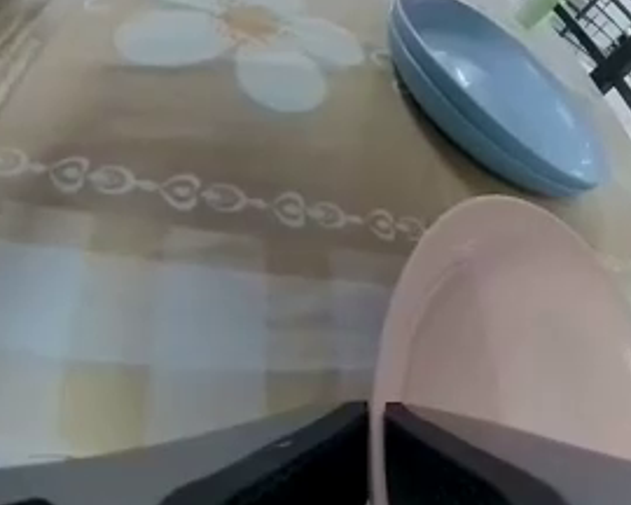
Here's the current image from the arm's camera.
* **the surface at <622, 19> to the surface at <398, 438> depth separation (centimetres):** 288
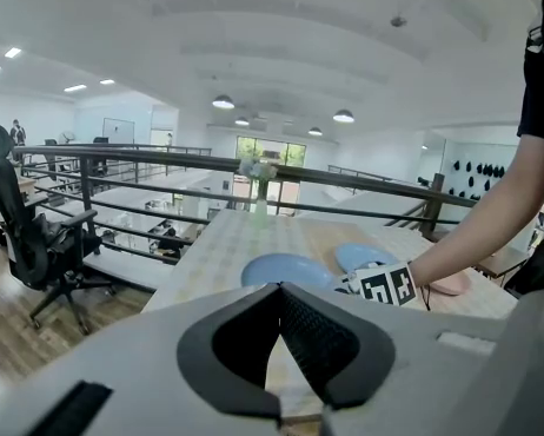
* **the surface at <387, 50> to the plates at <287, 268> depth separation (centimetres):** 139
